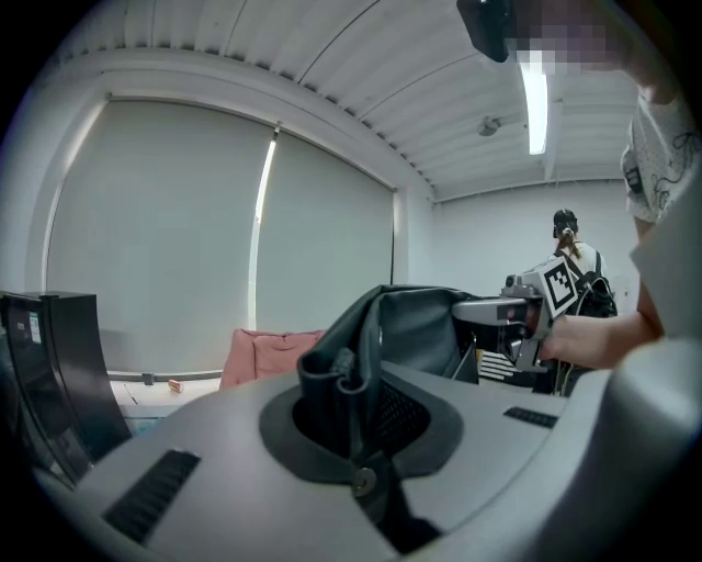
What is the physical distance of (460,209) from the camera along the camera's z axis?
2572 millimetres

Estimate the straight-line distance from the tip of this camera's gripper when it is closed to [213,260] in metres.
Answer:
1.299

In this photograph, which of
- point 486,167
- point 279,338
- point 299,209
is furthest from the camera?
point 486,167

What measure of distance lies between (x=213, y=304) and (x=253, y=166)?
1.130 meters

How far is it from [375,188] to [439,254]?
5.410 ft

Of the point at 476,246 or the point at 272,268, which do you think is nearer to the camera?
the point at 272,268

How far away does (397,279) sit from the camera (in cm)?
227.8

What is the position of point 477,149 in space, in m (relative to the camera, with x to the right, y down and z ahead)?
(1.658, -1.732, 1.552)

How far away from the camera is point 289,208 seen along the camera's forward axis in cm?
131.1

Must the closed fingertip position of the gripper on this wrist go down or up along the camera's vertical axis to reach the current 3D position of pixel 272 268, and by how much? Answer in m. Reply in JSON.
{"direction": "up", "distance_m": 0.140}

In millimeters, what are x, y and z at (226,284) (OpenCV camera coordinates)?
(-898, 39, 1005)

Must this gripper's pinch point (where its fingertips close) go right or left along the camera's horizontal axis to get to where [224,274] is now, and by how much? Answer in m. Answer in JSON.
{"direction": "left", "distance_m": 0.918}

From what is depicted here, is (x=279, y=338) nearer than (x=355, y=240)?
Yes

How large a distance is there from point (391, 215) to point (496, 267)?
1.883m

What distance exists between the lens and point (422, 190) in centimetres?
250.1

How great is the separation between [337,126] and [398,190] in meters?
1.336

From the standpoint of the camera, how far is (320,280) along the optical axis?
1.530 m

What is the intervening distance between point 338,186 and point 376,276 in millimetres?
1163

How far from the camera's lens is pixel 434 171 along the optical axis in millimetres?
2265

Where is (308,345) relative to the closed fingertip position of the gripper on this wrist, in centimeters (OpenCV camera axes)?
(-28.5, 35.6, 86.0)

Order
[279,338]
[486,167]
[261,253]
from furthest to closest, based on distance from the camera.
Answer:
[486,167] → [261,253] → [279,338]

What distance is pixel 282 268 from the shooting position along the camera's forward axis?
128.1 centimetres

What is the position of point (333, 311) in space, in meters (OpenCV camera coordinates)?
(-0.194, 0.319, 1.630)

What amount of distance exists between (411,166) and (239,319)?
9.687ft

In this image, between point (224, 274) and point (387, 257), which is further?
point (387, 257)

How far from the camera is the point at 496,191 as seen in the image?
6.940ft

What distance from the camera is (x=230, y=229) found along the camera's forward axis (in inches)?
40.06
